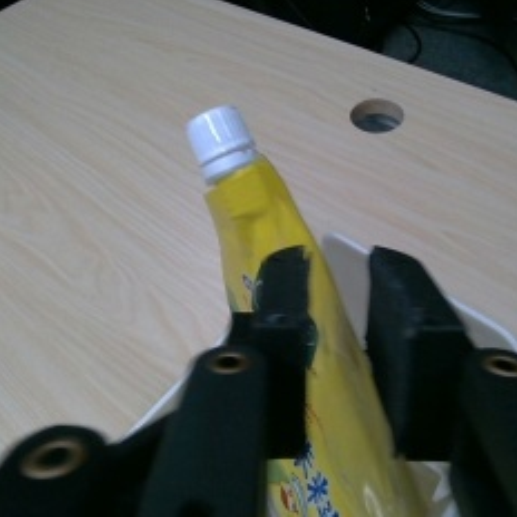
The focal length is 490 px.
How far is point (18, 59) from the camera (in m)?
0.583
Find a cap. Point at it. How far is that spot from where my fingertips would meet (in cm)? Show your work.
Where the fingertips would meet: pixel (327, 277), depth ≈ 11.2 cm
Cap: pixel (219, 134), depth ≈ 15.2 cm
Ahead = object depth - fingertip depth = 15.2 - 11.2 = 4.0 cm
Right of the fingertips ≈ -3.1 cm
Down from the fingertips ≈ -4.2 cm
Total distance = √(ahead² + right² + down²) = √(4.0² + (-3.1)² + (-4.2)²) = 6.6 cm
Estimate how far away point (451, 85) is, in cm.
46.6
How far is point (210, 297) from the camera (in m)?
0.355
